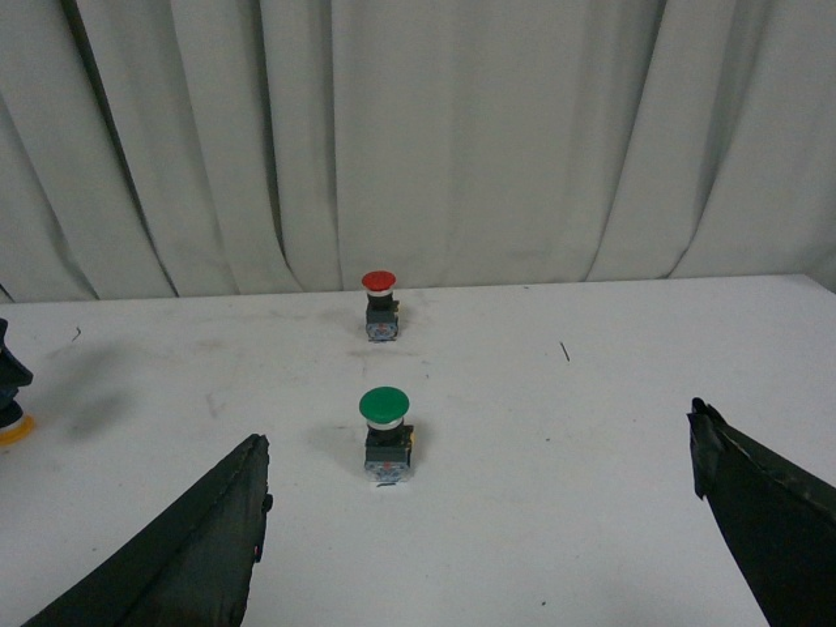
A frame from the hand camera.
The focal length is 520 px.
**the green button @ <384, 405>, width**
0.036m

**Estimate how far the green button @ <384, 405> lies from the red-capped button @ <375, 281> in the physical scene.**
0.216m

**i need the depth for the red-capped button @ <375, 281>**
0.577m

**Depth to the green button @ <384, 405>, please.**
0.391m

